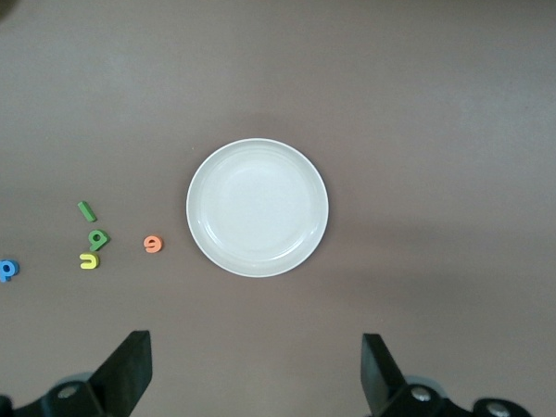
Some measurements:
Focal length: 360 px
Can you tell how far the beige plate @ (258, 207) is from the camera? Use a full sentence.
The distance from the camera to the beige plate @ (258, 207) comes out to 523 millimetres.
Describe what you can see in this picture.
A round white plate sits on a plain greyish-brown surface. To its left are a few small, colourful pieces shaped like numbers or letters, in green, yellow, orange and blue. Two dark gripper fingers reach in from the bottom edge.
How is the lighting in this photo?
The lighting is soft and fairly even, with only faint shadows.
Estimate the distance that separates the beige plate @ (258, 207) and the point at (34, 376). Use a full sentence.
The beige plate @ (258, 207) and the point at (34, 376) sit about 464 millimetres from each other.
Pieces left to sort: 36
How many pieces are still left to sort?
36 pieces
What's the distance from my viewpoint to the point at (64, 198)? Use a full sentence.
Looking through the camera, the point at (64, 198) is about 528 millimetres away.
